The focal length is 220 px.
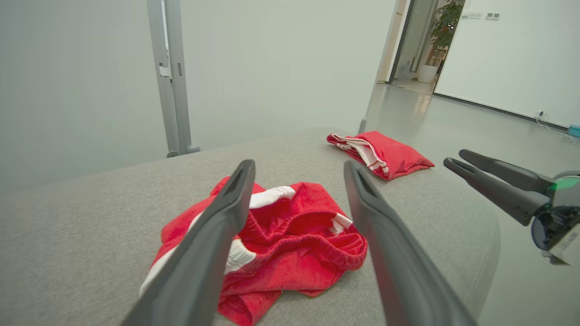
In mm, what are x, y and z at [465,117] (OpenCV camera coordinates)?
(1813, -387, 2245)

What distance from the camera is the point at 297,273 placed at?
204 millimetres

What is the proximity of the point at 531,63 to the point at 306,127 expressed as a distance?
2.72 meters

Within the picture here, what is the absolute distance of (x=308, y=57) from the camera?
882 mm

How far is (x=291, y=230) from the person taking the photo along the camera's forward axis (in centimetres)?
24.0

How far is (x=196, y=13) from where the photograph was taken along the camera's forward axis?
1.952ft

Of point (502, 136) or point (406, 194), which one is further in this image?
point (502, 136)

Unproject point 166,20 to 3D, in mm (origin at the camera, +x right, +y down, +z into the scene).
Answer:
(-323, -350, 561)

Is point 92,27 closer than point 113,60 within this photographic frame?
Yes

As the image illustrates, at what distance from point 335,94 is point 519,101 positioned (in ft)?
8.35

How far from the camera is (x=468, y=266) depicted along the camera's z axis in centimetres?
28.9

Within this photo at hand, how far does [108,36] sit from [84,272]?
0.54 m

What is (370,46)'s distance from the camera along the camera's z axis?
1.06m

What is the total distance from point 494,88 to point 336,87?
251.7 centimetres

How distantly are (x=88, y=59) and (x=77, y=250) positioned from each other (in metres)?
0.48

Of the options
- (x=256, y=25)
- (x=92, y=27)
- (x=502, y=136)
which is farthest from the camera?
(x=502, y=136)

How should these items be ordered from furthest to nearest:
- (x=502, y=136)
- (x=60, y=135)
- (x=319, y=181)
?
(x=502, y=136)
(x=60, y=135)
(x=319, y=181)

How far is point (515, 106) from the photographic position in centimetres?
227.6

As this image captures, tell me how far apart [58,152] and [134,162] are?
0.17 metres

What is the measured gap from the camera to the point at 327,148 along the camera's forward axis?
0.53 metres

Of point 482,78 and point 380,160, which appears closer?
point 380,160

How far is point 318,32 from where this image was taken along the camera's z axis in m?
0.86

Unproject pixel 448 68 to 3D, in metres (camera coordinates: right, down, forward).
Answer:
(2.016, -1.108, 2.761)
